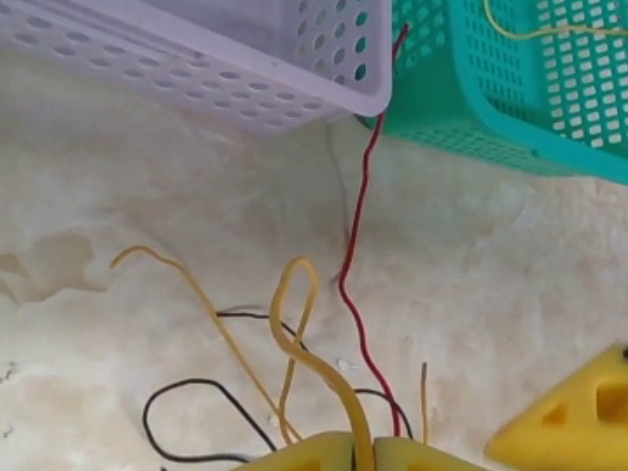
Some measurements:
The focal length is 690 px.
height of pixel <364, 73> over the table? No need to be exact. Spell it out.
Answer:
seven centimetres
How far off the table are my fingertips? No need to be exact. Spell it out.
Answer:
twenty-one centimetres
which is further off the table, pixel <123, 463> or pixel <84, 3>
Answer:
pixel <84, 3>
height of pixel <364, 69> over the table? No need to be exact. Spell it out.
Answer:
seven centimetres
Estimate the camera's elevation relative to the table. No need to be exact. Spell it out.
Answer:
twenty-nine centimetres
